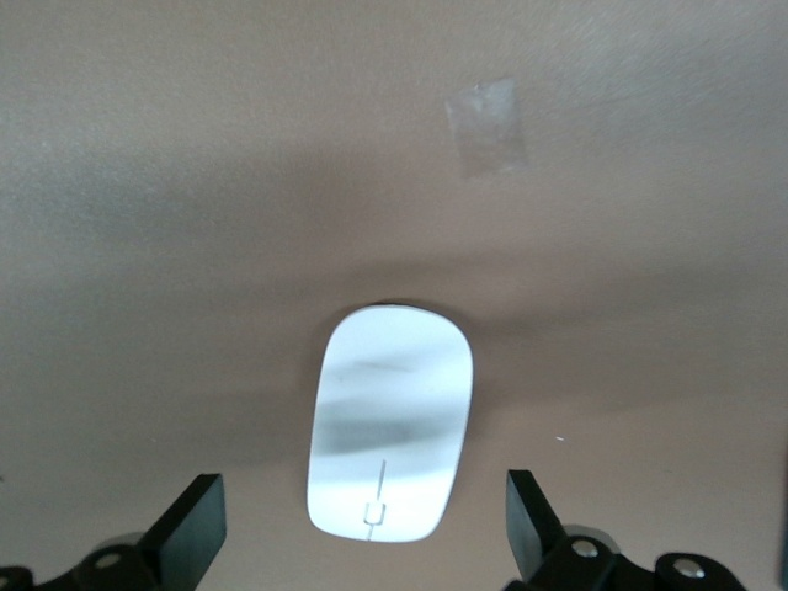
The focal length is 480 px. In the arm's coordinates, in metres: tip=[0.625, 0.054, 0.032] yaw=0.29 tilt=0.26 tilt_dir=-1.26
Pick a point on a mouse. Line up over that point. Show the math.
Mouse: pixel (395, 384)
Spot straight below the gripper: (371, 429)
Gap right in the picture ≈ 0.010 m
Gap up in the picture ≈ 0.020 m
Picture right, in the arm's axes = (cos(yaw), sin(yaw)) = (cos(0.29), sin(0.29)) = (0.958, 0.286)
Picture up, in the arm's axes = (-sin(yaw), cos(yaw)) = (-0.286, 0.958)
Move = gap right · picture right + gap up · picture up = 0.010 · (0.958, 0.286) + 0.020 · (-0.286, 0.958) = (0.004, 0.022) m
New position = tip + move = (0.625, 0.054) + (0.004, 0.022) = (0.629, 0.076) m
Distance to move = √(0.004² + 0.022²) = 0.022 m
Lined up to begin with (within 0.02 m)? 0.022 ≥ 0.02, so no
